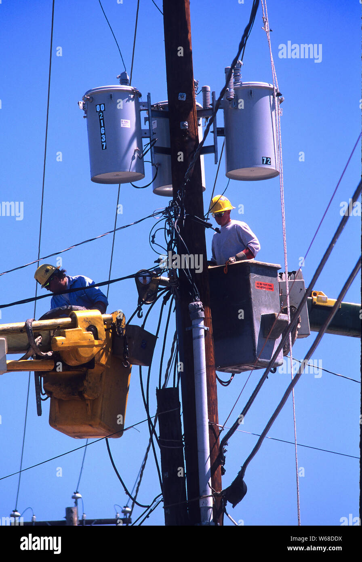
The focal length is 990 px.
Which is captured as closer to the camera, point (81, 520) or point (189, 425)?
point (189, 425)

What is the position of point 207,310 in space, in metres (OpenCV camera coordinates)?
(0.29, 0.33, 10.85)

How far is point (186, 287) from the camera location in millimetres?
10859

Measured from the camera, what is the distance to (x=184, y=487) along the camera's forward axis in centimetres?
1063

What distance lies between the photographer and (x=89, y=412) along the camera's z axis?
10.9m

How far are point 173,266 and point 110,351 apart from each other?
3.84ft

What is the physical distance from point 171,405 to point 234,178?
9.12 feet

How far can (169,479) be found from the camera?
1068 cm

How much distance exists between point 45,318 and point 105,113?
7.91ft

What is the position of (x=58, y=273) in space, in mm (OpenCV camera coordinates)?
(-1458, -84, 11789)

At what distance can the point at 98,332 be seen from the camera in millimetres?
10602

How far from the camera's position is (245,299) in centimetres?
1107

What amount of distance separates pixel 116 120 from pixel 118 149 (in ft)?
1.09

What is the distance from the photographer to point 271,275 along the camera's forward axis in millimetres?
11328

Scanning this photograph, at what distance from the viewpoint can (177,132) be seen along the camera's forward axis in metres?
11.2

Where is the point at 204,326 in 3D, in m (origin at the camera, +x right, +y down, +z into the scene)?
(0.25, 0.49, 10.66)

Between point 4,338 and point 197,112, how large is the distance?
3480 millimetres

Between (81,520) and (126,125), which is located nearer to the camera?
(126,125)

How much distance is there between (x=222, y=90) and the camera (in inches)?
431

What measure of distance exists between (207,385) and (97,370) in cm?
121

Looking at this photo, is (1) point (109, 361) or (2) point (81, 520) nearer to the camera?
(1) point (109, 361)
